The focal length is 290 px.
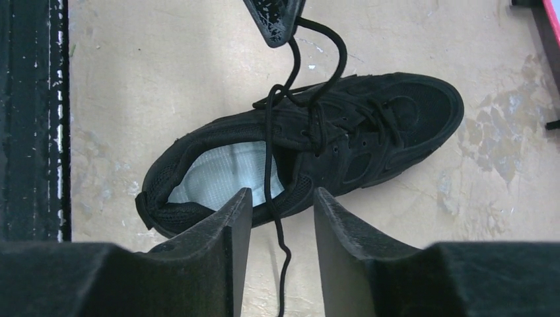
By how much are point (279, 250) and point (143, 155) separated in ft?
0.499

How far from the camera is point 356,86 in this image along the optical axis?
23.5 cm

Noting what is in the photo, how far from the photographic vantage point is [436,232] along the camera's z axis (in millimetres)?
288

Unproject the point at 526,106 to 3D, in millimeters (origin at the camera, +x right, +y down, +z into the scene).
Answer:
(275, -65, 323)

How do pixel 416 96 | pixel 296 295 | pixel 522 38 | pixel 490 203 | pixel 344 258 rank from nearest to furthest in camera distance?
pixel 344 258 → pixel 416 96 → pixel 296 295 → pixel 490 203 → pixel 522 38

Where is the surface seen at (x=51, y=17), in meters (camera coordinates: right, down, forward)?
(-0.217, -0.136, 0.264)

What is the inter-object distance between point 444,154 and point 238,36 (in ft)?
0.808

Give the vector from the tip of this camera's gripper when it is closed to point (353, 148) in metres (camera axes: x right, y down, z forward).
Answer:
(0.049, -0.026, 0.050)

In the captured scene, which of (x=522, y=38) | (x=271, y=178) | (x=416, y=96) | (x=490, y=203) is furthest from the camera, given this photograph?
(x=522, y=38)

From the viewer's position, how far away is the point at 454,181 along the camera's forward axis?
298 millimetres

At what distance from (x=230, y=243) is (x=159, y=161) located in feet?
0.330

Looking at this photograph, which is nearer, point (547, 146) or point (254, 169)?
point (254, 169)

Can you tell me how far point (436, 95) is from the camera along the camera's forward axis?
238 millimetres

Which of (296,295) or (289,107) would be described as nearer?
(289,107)

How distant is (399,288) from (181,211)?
12.9 cm

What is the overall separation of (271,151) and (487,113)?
0.273 meters

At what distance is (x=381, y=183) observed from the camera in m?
0.287

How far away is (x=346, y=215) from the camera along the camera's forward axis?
0.103 m

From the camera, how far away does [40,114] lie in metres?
0.250

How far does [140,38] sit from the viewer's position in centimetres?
27.5

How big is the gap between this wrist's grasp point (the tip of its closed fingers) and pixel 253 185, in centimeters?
6.2

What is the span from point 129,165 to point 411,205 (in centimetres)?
27.3

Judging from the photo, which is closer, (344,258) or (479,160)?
(344,258)

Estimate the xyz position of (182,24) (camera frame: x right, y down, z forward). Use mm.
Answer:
(-102, -138, 283)

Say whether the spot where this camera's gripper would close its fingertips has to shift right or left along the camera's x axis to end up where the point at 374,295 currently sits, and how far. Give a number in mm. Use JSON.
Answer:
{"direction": "right", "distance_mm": 19}

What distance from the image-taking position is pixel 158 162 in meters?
0.166

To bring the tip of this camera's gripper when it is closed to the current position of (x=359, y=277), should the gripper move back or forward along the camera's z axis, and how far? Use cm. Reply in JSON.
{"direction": "back", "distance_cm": 9.3}
